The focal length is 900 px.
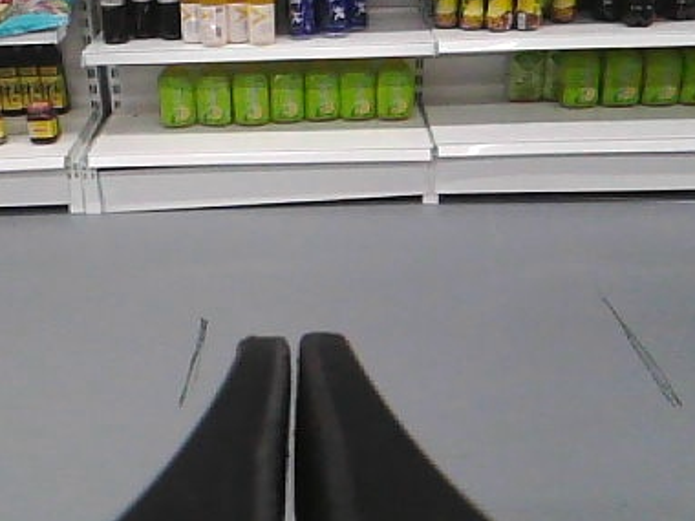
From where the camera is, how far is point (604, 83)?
2.479 meters

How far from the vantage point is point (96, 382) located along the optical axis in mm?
1686

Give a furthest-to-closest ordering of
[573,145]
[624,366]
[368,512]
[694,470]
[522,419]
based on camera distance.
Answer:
[573,145] → [624,366] → [522,419] → [694,470] → [368,512]

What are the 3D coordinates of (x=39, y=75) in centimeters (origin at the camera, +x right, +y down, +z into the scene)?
(-84.3, -50.3, 239.6)

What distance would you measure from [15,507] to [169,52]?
1.202m

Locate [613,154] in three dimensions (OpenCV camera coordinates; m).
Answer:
(0.663, -0.268, 2.308)

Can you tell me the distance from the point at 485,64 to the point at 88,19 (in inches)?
44.10

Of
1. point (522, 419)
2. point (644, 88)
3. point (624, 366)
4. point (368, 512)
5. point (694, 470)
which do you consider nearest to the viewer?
point (368, 512)

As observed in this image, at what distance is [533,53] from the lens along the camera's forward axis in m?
2.493

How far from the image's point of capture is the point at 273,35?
2.201 metres

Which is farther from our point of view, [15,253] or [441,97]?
[441,97]

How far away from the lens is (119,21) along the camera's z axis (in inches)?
88.07

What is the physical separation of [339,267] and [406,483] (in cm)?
197.5

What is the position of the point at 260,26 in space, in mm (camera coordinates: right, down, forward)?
(-215, -577, 2181)

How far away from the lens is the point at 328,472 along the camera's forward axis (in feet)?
0.284

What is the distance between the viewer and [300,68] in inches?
93.47

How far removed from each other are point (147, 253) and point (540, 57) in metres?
1.203

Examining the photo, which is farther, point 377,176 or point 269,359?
point 377,176

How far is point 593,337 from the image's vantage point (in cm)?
182.1

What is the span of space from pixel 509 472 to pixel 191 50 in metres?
1.288

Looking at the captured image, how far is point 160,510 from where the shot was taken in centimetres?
7.8

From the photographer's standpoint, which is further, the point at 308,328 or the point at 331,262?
the point at 331,262

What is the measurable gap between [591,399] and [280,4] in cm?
128.4
